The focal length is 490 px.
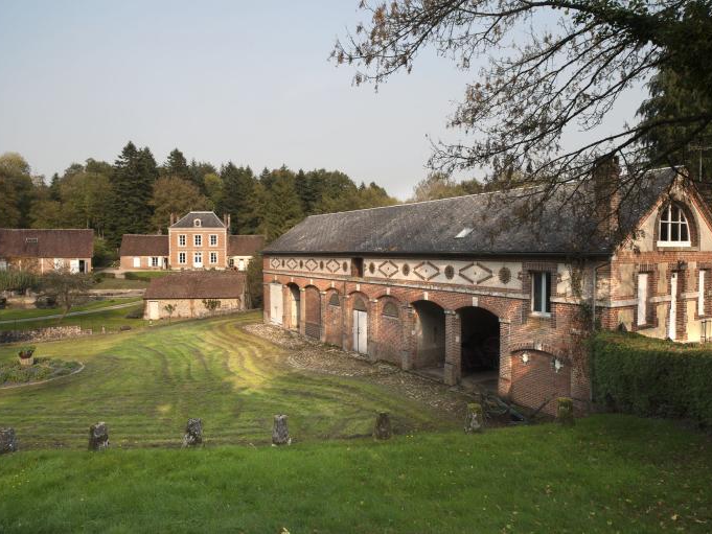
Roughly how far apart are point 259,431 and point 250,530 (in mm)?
7953

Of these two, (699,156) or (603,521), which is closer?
(603,521)

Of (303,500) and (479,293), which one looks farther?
(479,293)

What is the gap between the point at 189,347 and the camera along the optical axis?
27.6 meters

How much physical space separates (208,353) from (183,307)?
15115 mm

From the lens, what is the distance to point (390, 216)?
26.4 m

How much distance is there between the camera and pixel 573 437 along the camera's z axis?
10.7m

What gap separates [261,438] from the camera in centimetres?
1367

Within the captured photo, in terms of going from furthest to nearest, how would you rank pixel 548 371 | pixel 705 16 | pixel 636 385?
pixel 548 371
pixel 636 385
pixel 705 16

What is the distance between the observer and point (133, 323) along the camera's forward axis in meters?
37.3

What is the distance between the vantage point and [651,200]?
581 inches

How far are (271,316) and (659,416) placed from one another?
26452 mm

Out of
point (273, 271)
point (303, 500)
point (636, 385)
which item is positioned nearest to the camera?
point (303, 500)

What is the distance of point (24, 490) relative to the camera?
27.3 ft

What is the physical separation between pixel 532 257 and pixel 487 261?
6.51 feet

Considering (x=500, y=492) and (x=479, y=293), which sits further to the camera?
(x=479, y=293)

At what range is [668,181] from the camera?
15.4 meters

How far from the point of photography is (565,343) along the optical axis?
48.9 ft

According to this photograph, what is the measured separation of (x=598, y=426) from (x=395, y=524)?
22.5 feet

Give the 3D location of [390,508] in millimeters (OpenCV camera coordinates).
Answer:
(512, 3591, 7341)

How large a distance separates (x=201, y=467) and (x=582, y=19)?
9933 millimetres

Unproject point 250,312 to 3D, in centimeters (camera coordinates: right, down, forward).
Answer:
(-849, 370, 3964)

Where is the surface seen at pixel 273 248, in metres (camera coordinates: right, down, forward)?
(-5.69, -1.29, 33.96)
